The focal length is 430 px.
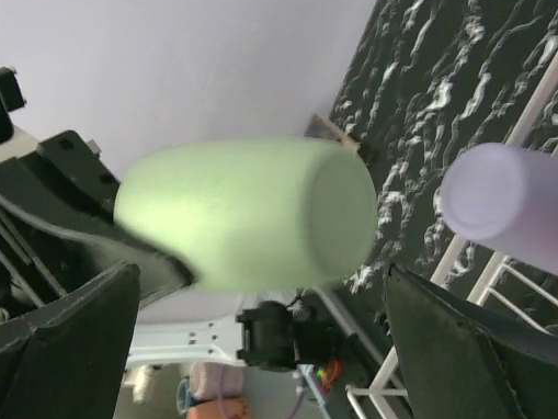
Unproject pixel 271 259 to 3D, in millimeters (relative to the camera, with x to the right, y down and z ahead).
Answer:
(-3, 18, 154)

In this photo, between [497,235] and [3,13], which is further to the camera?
[3,13]

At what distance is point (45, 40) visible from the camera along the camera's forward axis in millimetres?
606

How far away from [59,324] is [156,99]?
0.659 meters

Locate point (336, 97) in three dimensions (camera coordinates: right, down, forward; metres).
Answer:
(0.100, -0.197, 0.762)

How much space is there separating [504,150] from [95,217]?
229 mm

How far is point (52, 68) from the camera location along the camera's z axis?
62.5cm

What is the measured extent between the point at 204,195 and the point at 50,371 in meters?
0.088

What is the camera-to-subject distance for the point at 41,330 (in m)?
0.085

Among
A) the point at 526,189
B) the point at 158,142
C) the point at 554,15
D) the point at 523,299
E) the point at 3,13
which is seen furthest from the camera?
the point at 158,142

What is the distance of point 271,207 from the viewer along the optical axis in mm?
148

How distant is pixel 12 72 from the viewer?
233 mm

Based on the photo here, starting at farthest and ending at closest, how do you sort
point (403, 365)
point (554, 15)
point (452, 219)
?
point (554, 15)
point (452, 219)
point (403, 365)

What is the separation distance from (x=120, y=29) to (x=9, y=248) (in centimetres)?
51.4

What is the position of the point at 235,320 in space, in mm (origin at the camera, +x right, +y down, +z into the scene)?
(-59, 148, 567)

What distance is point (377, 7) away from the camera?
2.303ft

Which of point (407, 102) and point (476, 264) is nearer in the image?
point (476, 264)

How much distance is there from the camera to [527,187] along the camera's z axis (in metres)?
0.242

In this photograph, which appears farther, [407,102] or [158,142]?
[158,142]

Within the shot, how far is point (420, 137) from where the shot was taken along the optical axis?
0.562m

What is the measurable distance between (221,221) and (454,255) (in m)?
0.262

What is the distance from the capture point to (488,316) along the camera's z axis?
9.6 cm

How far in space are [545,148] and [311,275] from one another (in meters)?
0.364
